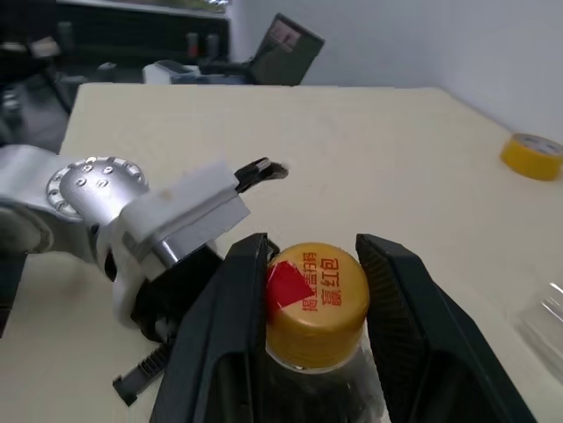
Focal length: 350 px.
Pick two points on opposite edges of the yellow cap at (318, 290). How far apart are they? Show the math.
Physical span: about 3.1 cm
Endpoints: (315, 367), (321, 243)
Span in pixels = sqrt((321 - 315)^2 + (367 - 243)^2) = 124 px
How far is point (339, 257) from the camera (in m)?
0.090
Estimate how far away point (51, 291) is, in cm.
26.4
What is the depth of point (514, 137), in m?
0.545
